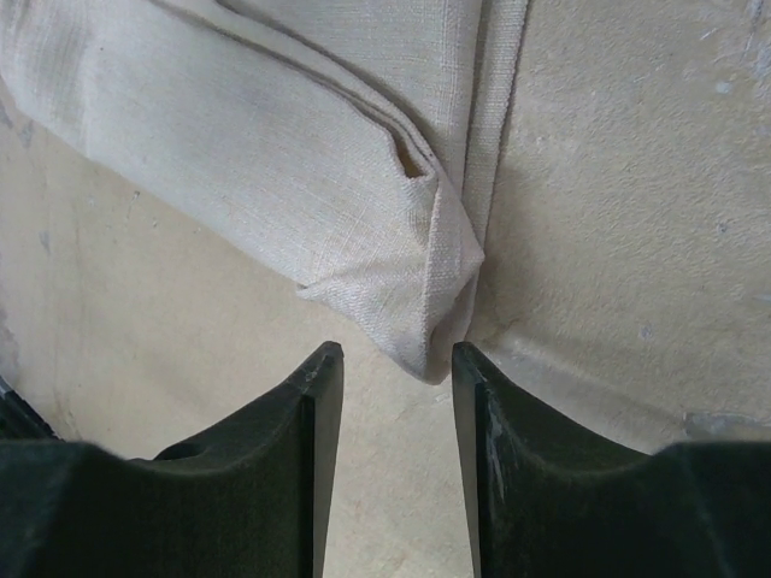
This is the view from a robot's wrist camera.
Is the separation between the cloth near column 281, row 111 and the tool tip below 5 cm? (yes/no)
no

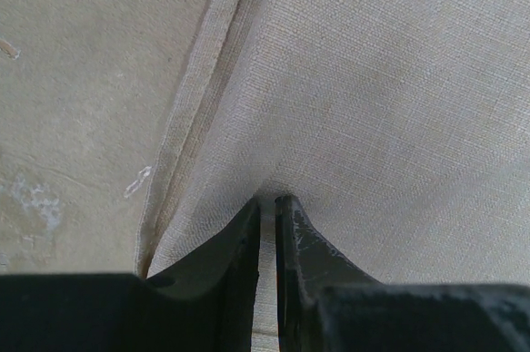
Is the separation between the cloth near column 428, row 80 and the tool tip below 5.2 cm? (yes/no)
no

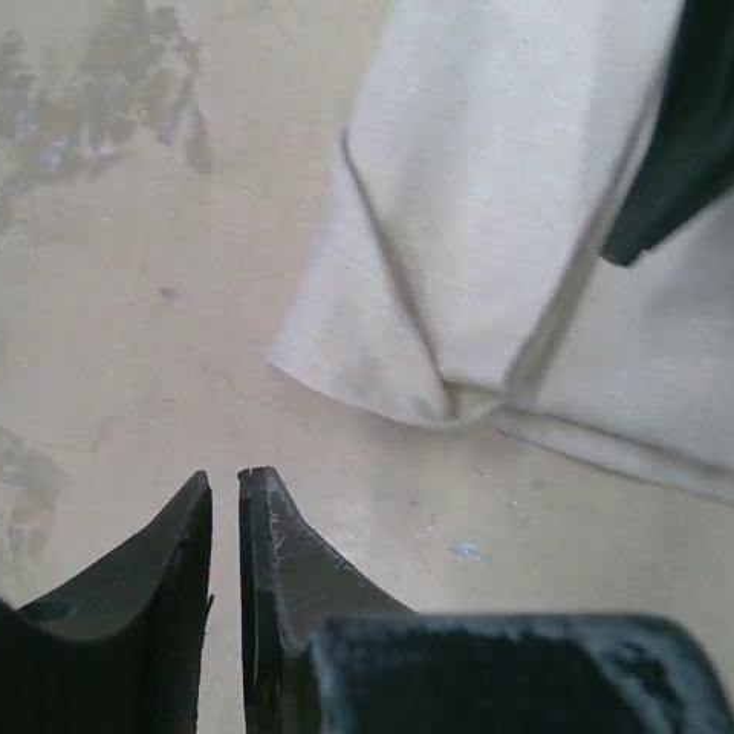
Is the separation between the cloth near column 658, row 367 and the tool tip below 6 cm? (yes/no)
no

